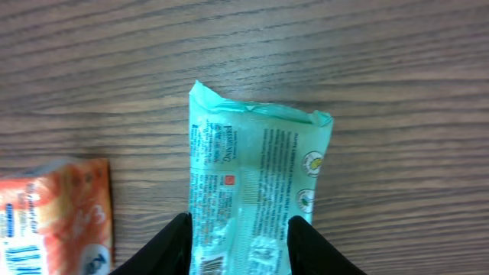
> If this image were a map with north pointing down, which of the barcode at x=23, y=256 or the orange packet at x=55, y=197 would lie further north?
the barcode
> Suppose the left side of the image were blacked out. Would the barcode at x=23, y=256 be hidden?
yes
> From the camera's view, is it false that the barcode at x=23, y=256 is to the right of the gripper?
yes
